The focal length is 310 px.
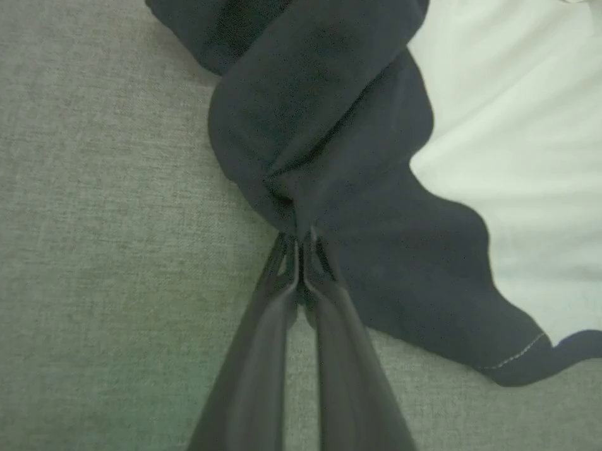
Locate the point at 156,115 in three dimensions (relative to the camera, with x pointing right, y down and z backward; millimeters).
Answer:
(-62, -48, -130)

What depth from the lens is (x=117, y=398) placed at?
4.14 inches

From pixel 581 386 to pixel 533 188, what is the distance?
108 millimetres

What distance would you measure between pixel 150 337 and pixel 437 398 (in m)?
0.124

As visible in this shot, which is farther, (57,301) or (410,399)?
(410,399)

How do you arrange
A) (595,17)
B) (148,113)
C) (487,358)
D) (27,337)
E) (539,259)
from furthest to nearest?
(595,17) > (539,259) > (487,358) > (148,113) > (27,337)

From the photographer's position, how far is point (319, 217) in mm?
134

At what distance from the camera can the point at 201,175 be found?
128 millimetres

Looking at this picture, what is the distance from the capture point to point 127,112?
0.127 metres

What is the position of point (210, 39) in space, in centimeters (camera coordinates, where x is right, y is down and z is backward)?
(-4.0, -8.1, -13.0)

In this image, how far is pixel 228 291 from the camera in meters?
0.121

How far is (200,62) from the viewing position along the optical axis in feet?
0.439

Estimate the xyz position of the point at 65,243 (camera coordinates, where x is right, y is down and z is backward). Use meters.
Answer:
(-0.086, 0.007, -0.109)

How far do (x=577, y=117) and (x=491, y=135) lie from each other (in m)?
0.082

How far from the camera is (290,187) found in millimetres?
127

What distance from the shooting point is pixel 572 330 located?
17.2 cm

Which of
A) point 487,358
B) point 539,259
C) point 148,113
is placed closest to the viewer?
point 148,113

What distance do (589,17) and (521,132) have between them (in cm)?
13.6

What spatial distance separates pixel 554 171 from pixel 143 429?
24.5 cm

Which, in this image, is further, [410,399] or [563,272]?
[563,272]

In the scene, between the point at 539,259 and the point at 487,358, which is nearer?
the point at 487,358

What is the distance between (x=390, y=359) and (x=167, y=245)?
4.18 inches

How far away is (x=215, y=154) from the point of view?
12.7 cm
